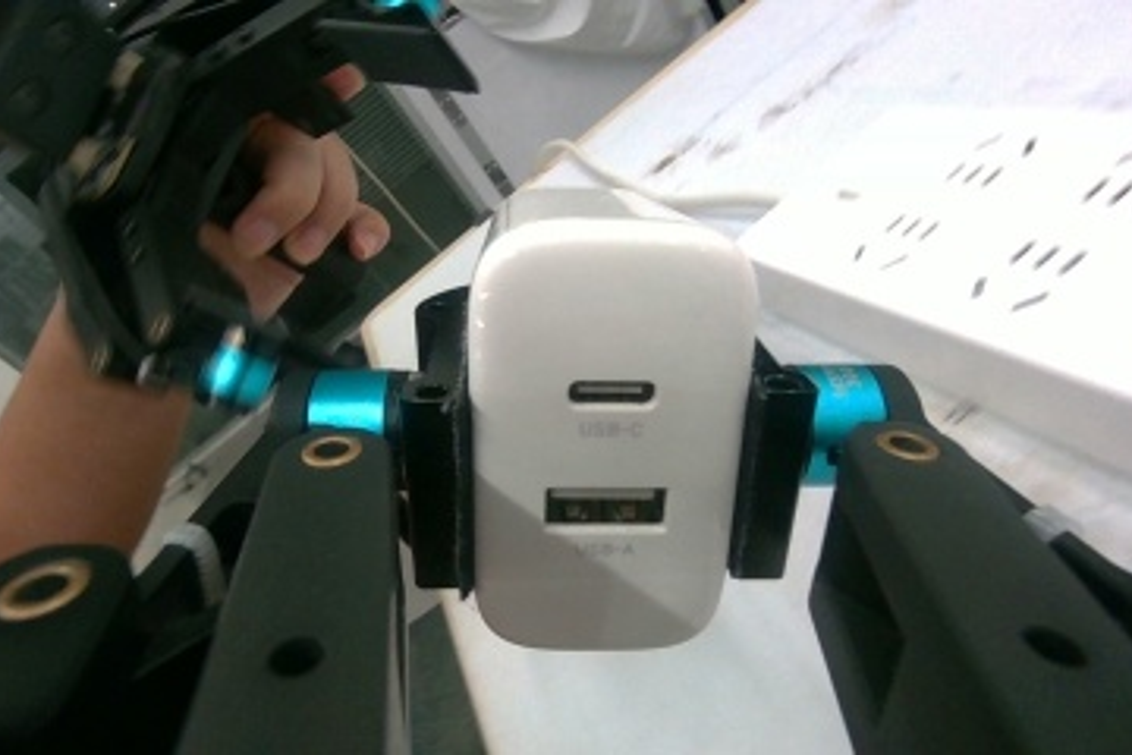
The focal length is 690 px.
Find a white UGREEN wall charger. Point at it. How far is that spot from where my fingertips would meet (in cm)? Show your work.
Where the fingertips would meet: at (578, 416), depth ≈ 11.2 cm
White UGREEN wall charger: at (611, 338), depth ≈ 7.3 cm
Ahead = object depth − fingertip depth = 7.3 − 11.2 = -3.9 cm
Right of the fingertips ≈ 0.0 cm
Down from the fingertips ≈ -1.1 cm
Total distance = √(ahead² + right² + down²) = √((-3.9)² + 0.0² + (-1.1)²) = 4.1 cm
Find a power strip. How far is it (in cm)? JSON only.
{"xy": [982, 256], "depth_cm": 18.2}
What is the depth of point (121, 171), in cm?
18.5
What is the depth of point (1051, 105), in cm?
25.5
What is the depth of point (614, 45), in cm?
174.2
